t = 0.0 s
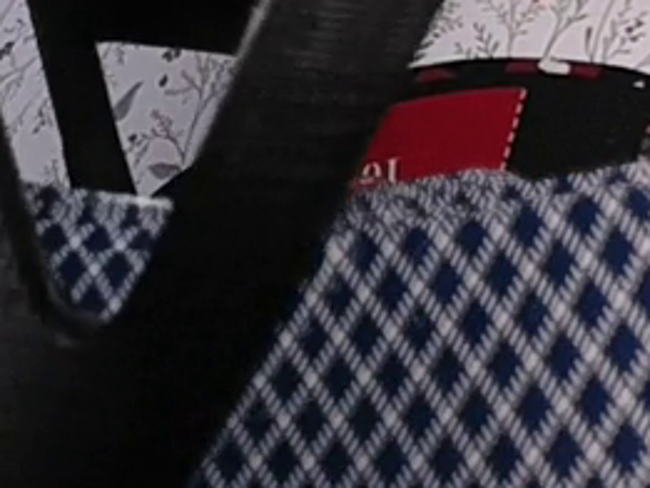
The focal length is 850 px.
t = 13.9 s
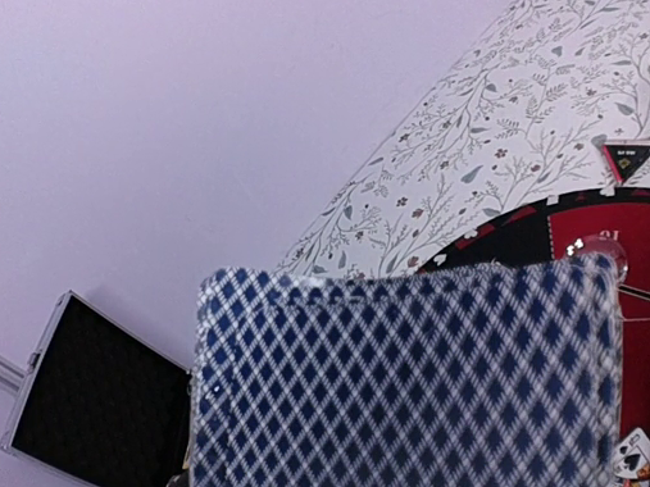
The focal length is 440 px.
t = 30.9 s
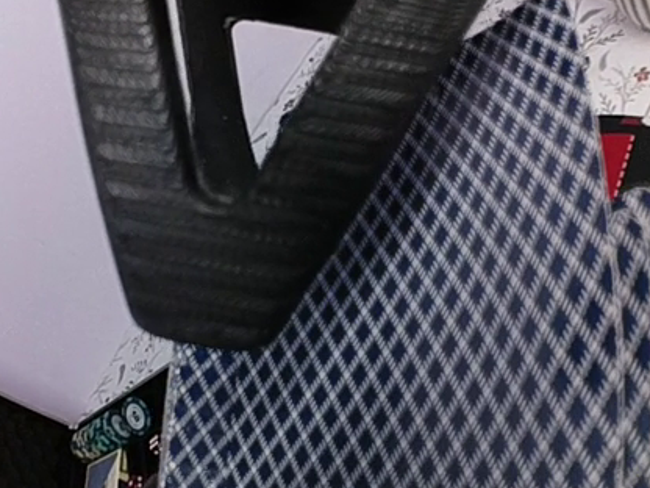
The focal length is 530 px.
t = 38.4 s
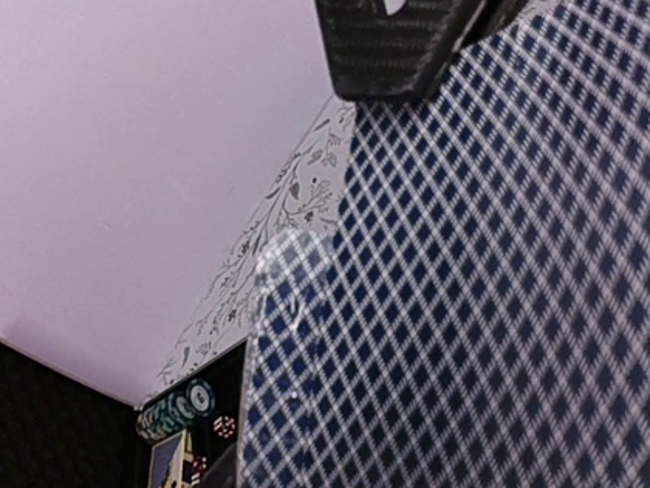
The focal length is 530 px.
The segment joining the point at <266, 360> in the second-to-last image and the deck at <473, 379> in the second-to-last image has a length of 1.1 inches.
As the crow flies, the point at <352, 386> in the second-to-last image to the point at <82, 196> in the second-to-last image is 22.6 inches.
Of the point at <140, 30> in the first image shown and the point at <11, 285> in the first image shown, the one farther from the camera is the point at <140, 30> in the first image shown.
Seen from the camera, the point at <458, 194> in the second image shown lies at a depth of 19.5 inches.
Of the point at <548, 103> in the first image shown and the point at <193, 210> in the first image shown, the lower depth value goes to the point at <193, 210> in the first image shown.
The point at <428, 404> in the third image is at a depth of 2.4 inches.
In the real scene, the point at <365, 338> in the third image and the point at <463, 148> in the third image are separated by 1.1 inches, point to point.
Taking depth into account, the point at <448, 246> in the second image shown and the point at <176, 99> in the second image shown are 15.2 inches apart.
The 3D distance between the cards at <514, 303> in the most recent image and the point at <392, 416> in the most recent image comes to 1.0 inches.
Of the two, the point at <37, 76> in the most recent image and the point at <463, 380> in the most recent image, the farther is the point at <37, 76> in the most recent image.
